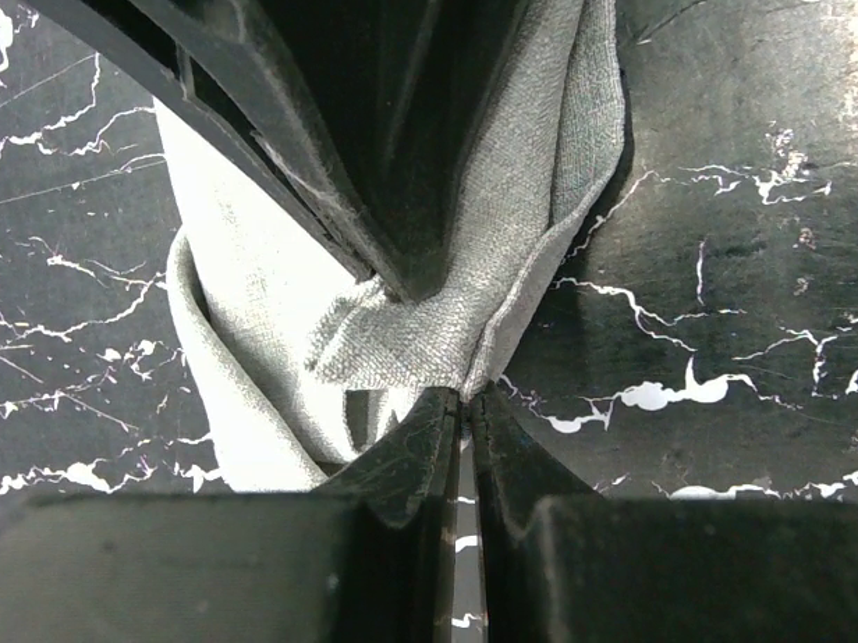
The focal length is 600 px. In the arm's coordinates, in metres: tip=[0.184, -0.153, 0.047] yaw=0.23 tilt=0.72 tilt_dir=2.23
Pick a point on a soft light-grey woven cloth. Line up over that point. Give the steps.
Soft light-grey woven cloth: pixel (401, 350)
Going straight down, the gripper lands at: (508, 347)
Gap right in the picture ≈ -0.007 m
Gap up in the picture ≈ 0.015 m
Picture right, in the arm's axes = (cos(yaw), sin(yaw)) = (cos(0.23), sin(0.23)) = (0.974, 0.228)
Picture up, in the arm's axes = (-sin(yaw), cos(yaw)) = (-0.228, 0.974)
Move = gap right * picture right + gap up * picture up = -0.007 * (0.974, 0.228) + 0.015 * (-0.228, 0.974) = (-0.010, 0.013) m
Target = tip + move = (0.184, -0.153) + (-0.010, 0.013) = (0.174, -0.140) m
Distance to move = sqrt((-0.010)^2 + 0.013^2) = 0.016 m
Already lined up (within 0.02 m)? 0.016 < 0.02, so yes
